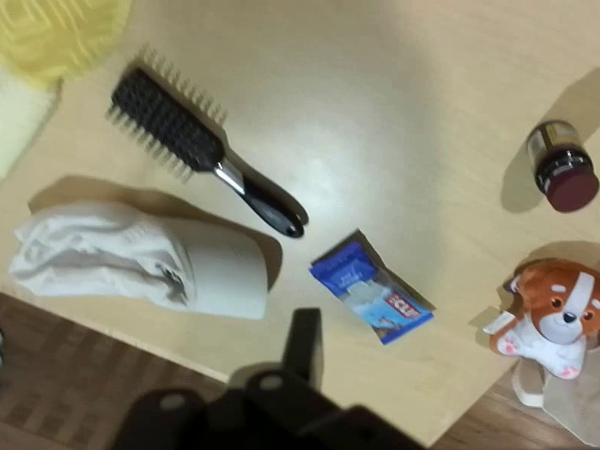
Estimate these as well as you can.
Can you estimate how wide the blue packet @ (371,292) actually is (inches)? around 2.4in
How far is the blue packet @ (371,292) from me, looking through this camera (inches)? around 24.1in
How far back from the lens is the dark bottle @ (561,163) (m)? around 0.440m
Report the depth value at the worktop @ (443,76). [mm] around 486mm
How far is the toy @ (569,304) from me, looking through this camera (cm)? around 55.2cm
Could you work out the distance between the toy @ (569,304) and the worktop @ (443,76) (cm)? around 25.1cm
